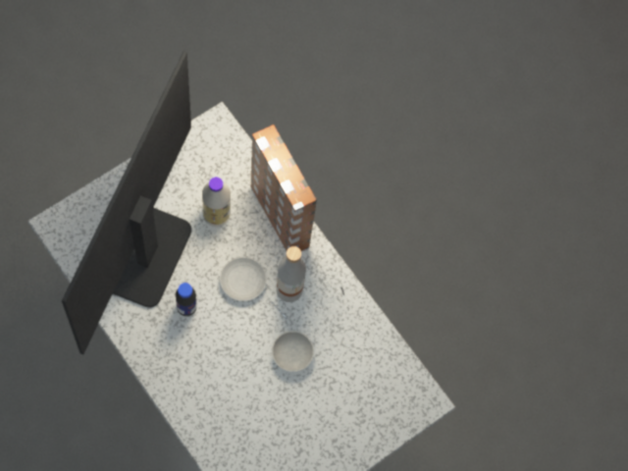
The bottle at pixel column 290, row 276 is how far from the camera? The distance between the camera and the bottle at pixel column 290, row 276 comes out to 2.96 m.
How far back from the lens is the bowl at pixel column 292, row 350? The depth of the bowl at pixel column 292, row 350 is 3.06 m.
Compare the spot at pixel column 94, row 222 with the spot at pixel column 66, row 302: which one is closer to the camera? Of the two, the spot at pixel column 94, row 222 and the spot at pixel column 66, row 302, the one nearest the camera is the spot at pixel column 66, row 302.
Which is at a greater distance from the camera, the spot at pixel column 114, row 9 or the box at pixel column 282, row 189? Between the spot at pixel column 114, row 9 and the box at pixel column 282, row 189, the object deeper in the scene is the spot at pixel column 114, row 9.
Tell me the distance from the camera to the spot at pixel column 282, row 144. The estimated depth of the spot at pixel column 282, row 144 from the camera is 2.93 m.
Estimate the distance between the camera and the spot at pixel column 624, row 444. The distance from the camera to the spot at pixel column 624, row 444 is 3.76 m.
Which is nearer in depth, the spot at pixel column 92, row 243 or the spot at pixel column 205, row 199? Between the spot at pixel column 92, row 243 and the spot at pixel column 205, row 199, the lens is nearest to the spot at pixel column 92, row 243.
